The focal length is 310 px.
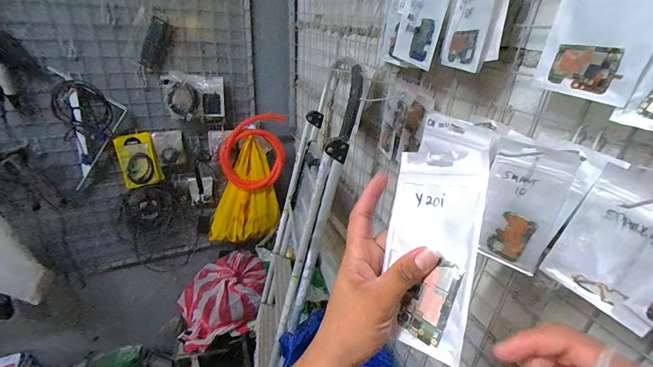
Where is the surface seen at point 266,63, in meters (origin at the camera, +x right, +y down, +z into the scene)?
(-0.249, -0.499, 1.282)

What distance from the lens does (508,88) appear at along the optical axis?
47.1cm

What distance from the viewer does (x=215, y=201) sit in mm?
1417

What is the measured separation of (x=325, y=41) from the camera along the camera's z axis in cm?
101.6

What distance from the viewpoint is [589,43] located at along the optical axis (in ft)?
1.060

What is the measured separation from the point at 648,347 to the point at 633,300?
107 millimetres

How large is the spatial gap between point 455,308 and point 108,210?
1.332 meters

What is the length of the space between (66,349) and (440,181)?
1.702 metres

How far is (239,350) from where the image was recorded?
1.533 meters

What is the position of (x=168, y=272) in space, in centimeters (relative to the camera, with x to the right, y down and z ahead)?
(-74.1, 41.8, 144.6)

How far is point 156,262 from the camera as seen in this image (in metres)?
1.407

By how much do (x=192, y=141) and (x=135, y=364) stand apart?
1.050 metres

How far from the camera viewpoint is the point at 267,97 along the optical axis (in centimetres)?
133.5

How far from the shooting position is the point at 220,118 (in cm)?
125.9

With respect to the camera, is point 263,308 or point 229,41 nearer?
point 229,41

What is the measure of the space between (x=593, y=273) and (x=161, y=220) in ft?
4.611

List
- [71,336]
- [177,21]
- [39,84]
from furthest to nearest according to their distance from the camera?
[71,336], [177,21], [39,84]

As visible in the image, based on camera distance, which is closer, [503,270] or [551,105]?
[551,105]

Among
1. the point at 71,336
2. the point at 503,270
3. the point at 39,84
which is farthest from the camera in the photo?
the point at 71,336

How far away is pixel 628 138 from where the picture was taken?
346 mm

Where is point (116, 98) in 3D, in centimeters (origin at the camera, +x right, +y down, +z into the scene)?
(-69.8, -28.2, 102.6)

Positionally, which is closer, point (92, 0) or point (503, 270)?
point (503, 270)

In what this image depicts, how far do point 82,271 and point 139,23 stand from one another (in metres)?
0.981
